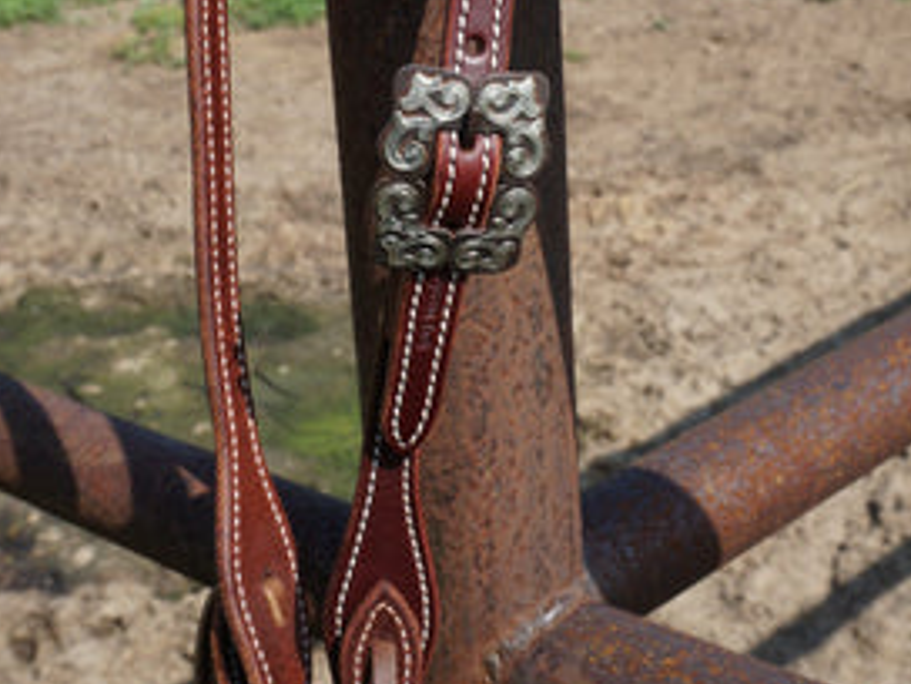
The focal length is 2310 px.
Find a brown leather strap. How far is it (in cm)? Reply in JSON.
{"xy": [467, 85], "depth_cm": 61.9}
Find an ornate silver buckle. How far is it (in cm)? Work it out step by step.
Position in the image: (416, 159)
Opposite edges: (430, 273), (490, 75)
Span in pixels = sqrt((490 - 430)**2 + (273 - 75)**2) = 207 px
Actual span ~ 5.6 cm
Distance = focal length * actual span / span in pixels = 2310 * 5.6 / 207 = 62.5 cm
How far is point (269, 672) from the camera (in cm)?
71.8
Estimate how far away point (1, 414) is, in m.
0.896
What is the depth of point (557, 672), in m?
0.710
